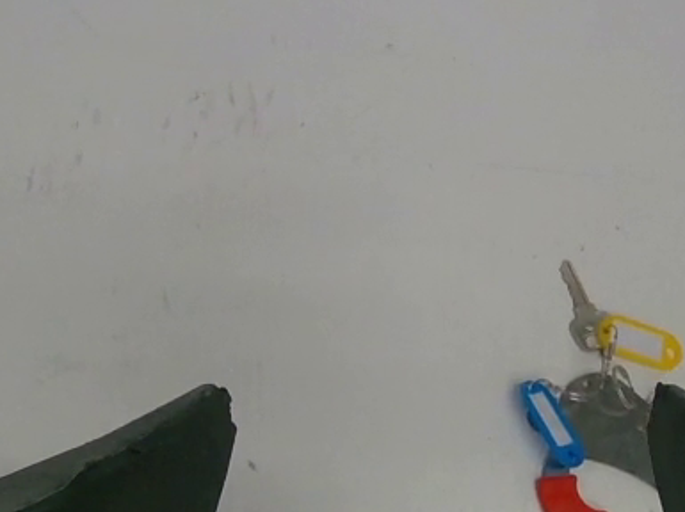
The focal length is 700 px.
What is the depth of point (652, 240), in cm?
40.2
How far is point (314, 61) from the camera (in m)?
0.407
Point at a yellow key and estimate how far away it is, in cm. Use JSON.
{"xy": [641, 342], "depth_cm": 37.7}
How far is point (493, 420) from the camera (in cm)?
34.7
